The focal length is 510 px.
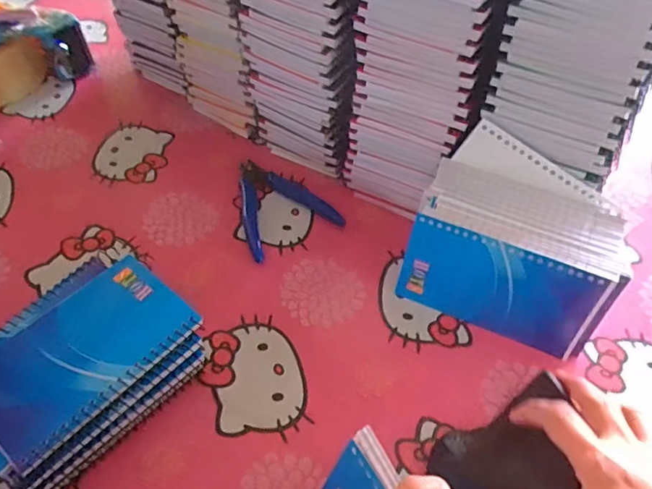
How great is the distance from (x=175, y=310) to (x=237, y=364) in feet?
0.210

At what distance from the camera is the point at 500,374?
0.372 metres

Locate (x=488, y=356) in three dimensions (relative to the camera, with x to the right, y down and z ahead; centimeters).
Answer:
(12.0, 8.3, 38.0)

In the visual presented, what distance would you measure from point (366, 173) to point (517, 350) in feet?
0.635

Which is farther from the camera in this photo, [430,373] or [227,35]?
[227,35]

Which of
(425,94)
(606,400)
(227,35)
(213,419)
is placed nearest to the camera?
(606,400)

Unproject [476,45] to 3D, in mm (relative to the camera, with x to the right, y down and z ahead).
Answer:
(99, -131, 339)

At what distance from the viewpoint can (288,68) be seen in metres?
0.430

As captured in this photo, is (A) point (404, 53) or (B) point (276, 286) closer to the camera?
(A) point (404, 53)

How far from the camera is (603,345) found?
1.269ft

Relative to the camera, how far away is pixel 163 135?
20.50 inches

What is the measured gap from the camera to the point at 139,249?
0.429 m

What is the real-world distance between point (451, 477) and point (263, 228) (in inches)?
9.46

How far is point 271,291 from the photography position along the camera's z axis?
40.9 centimetres

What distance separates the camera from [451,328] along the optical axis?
1.290ft

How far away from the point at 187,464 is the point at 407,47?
319mm

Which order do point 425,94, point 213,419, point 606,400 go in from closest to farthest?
point 606,400 < point 213,419 < point 425,94

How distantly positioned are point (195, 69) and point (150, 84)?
0.094 metres

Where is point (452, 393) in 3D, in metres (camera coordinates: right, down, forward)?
(0.089, 0.105, 0.363)

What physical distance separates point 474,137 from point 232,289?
0.219 metres

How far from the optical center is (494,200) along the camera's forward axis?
1.211ft

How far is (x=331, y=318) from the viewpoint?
1.297ft

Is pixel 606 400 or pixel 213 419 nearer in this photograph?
pixel 606 400
